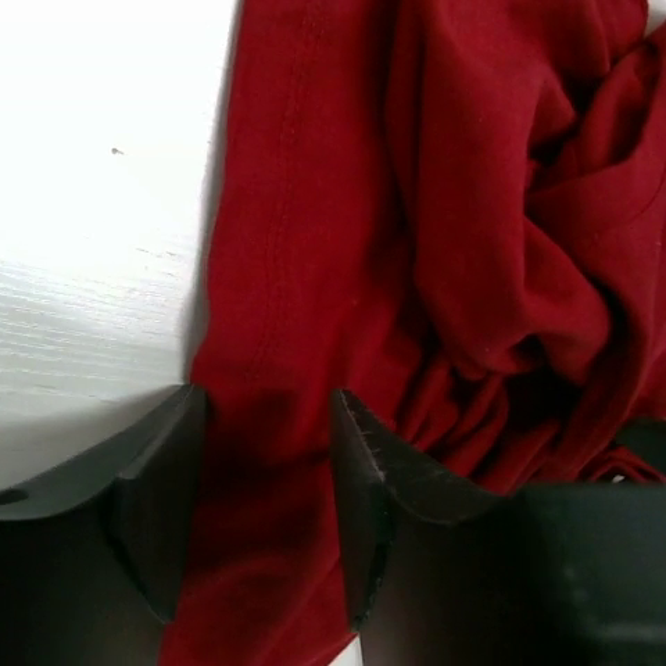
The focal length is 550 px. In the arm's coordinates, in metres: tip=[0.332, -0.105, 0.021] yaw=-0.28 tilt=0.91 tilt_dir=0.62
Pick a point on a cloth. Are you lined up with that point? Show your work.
Cloth: at (475, 232)
Where the gripper would land if it went straight down: (255, 395)
Error right in the picture ≈ 0.056 m
Error up in the picture ≈ 0.045 m
Picture right, in the arm's axes = (cos(yaw), sin(yaw)) = (cos(-0.28), sin(-0.28)) = (0.961, -0.276)
Picture up, in the arm's axes = (-sin(yaw), cos(yaw)) = (0.276, 0.961)
Move = error right · picture right + error up · picture up = 0.056 · (0.961, -0.276) + 0.045 · (0.276, 0.961) = (0.066, 0.028) m
Goal = tip + move = (0.332, -0.105) + (0.066, 0.028) = (0.398, -0.077) m
Length of the move = √(0.066² + 0.028²) = 0.072 m
Lined up (within 0.02 m)? 0.072 ≥ 0.02, so no
